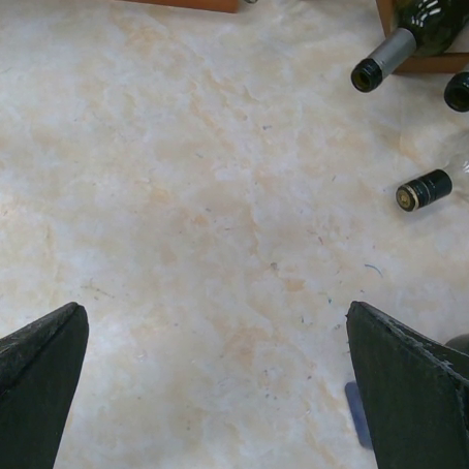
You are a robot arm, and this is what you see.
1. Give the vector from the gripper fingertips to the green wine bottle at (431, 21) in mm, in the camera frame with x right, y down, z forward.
[201, -245, 283]
